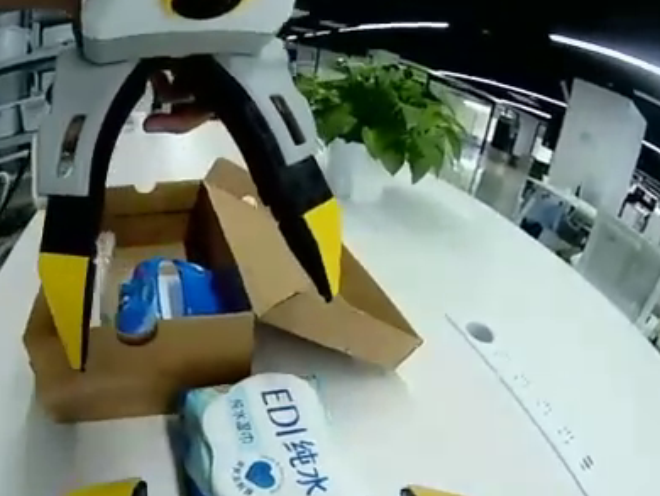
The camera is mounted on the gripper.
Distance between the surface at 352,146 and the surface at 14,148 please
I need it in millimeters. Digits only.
2308
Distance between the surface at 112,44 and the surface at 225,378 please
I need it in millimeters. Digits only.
217
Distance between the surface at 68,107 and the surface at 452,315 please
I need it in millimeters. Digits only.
449
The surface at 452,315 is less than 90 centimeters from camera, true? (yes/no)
yes
